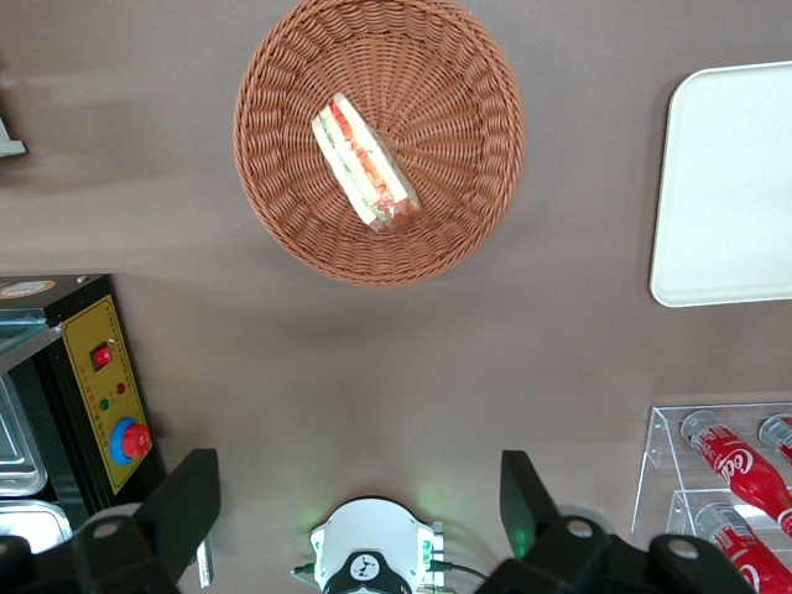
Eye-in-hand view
the sandwich grasp width	2.2 in
est. distance the sandwich located at [365, 166] to the black control box located at [105, 396]	16.4 in
